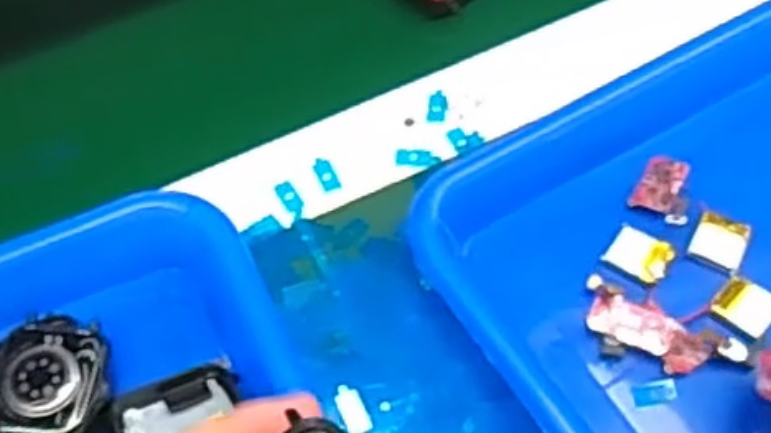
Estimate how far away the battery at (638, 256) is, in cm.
38.2
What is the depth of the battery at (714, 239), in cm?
38.5
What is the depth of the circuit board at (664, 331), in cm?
36.3
